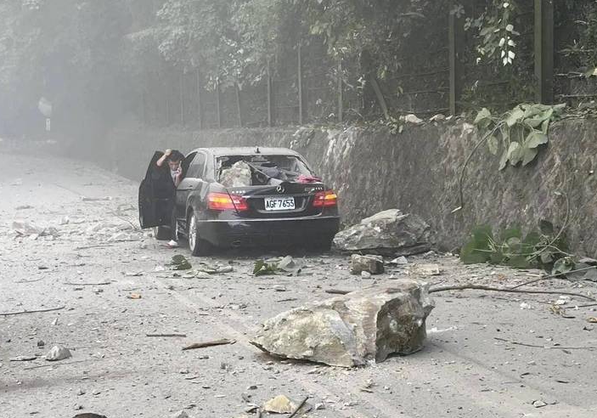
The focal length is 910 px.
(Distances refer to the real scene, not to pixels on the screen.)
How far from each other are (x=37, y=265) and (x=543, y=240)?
261 inches

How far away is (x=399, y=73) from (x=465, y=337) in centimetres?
961

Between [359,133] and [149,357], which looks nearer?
[149,357]

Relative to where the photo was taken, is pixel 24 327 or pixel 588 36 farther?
pixel 588 36

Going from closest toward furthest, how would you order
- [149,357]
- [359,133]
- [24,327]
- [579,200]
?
[149,357] < [24,327] < [579,200] < [359,133]

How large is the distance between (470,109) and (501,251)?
3.34 m

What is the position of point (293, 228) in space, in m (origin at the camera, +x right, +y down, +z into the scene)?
(-0.07, 0.25, 12.08)

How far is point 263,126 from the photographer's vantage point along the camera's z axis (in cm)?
2411

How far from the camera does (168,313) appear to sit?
8.43 m

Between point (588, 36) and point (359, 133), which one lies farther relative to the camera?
point (359, 133)

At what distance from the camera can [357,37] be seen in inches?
646

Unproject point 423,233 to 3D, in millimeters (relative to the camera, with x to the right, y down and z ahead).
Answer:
(1710, 331, 12491)

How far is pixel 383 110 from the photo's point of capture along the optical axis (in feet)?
54.1

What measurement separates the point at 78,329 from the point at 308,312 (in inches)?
92.9

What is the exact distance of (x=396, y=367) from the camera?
6201 mm

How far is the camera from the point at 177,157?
1442 centimetres

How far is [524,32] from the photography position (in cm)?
1229

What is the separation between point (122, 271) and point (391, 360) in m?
5.87

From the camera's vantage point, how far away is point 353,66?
17.9 meters

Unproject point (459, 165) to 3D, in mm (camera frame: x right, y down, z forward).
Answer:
(2246, -609, 12695)

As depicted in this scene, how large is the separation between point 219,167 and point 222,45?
493 inches

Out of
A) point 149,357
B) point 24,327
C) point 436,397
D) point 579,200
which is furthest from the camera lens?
point 579,200

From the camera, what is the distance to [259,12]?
20.0m
